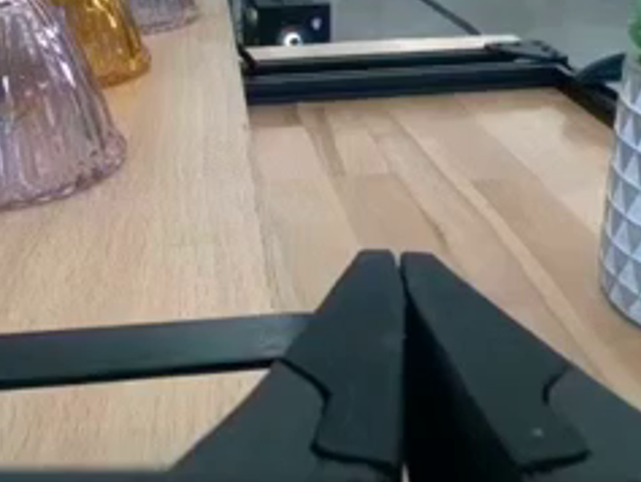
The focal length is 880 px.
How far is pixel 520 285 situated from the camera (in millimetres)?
476

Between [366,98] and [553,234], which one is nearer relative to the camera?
[553,234]

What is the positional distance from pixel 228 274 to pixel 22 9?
0.334 ft

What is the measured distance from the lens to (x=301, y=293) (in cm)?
47.0

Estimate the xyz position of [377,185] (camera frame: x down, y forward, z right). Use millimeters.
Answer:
(-39, 594, 38)

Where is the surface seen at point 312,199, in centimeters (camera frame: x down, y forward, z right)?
(-2.8, 57.4, -0.5)

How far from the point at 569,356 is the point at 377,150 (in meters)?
0.272

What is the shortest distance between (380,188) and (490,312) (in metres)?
0.505

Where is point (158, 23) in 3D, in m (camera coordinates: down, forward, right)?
(-0.100, 0.394, -0.074)

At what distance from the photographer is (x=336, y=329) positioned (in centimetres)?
8.3

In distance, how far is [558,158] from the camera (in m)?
0.629

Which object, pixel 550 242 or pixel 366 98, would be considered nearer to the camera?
pixel 550 242

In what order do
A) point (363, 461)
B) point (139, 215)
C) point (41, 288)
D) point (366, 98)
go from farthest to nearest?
1. point (366, 98)
2. point (139, 215)
3. point (41, 288)
4. point (363, 461)

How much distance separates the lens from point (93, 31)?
0.317 m

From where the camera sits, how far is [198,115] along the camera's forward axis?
28.8 cm

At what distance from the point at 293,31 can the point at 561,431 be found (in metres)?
2.600

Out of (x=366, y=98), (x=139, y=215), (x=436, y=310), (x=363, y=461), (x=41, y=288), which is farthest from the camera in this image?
(x=366, y=98)

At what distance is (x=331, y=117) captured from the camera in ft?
2.336

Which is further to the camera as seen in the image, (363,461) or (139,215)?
(139,215)

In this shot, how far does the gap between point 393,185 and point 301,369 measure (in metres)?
0.524

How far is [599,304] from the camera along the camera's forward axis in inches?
17.93

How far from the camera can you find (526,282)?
0.475 metres

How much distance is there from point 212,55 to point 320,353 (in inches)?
11.54
